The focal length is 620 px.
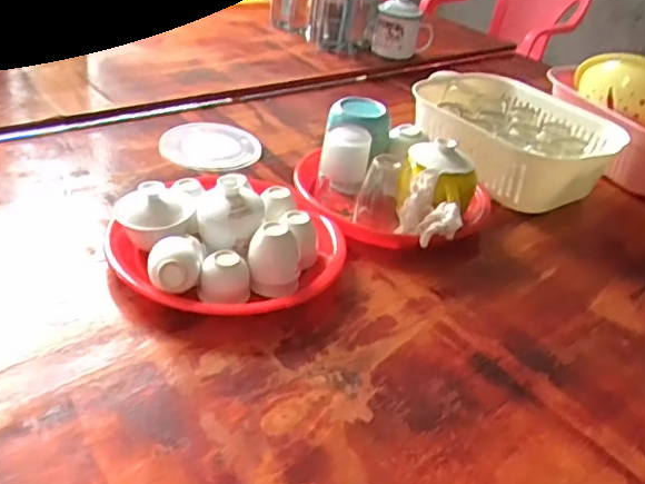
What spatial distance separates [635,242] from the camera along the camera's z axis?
0.894 m

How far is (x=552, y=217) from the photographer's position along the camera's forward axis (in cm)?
81.7

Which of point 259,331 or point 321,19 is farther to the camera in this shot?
point 321,19

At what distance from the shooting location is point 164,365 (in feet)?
1.825

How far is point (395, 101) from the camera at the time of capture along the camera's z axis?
3.976 ft

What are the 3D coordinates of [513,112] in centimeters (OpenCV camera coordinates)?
(28.7, -19.5, 94.8)

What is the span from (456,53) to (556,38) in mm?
877

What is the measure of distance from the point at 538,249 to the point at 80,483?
1.875 feet

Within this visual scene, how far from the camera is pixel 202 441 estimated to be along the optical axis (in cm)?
49.6

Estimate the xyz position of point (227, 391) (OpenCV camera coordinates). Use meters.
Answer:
(-0.083, 0.130, 0.544)

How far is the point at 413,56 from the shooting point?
1.333 m

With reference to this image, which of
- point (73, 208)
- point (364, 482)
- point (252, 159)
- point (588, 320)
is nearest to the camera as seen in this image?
point (364, 482)

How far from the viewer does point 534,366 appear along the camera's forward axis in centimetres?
62.5

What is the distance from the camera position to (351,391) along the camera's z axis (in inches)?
22.10

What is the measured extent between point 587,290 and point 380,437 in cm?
34.1

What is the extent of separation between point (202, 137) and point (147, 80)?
24.3 cm

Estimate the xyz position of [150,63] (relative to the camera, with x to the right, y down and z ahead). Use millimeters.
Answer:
(-319, -330, 1143)

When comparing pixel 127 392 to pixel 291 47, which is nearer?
pixel 127 392

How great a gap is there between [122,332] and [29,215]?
0.252 m

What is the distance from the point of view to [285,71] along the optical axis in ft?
3.921

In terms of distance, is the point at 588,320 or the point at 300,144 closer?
the point at 588,320

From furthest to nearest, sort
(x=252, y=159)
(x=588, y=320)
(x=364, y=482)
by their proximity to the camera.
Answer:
(x=252, y=159) > (x=588, y=320) > (x=364, y=482)

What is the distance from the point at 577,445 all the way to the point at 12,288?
56.2cm
